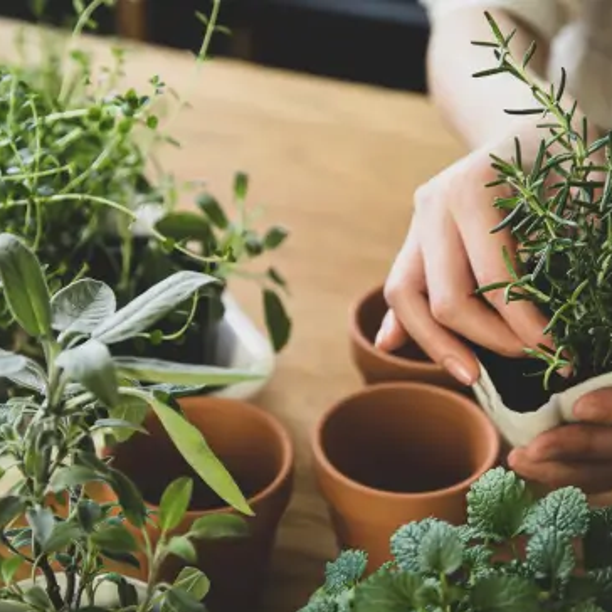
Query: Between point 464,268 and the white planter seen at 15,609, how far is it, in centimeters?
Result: Around 27.9 cm
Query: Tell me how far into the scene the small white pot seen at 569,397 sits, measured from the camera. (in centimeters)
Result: Around 80.9 cm
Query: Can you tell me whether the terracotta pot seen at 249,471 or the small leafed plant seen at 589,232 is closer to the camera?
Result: The small leafed plant
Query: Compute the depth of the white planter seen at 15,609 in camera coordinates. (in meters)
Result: Around 0.715 m
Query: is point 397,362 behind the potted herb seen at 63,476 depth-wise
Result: Yes
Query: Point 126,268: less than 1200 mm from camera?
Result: Yes
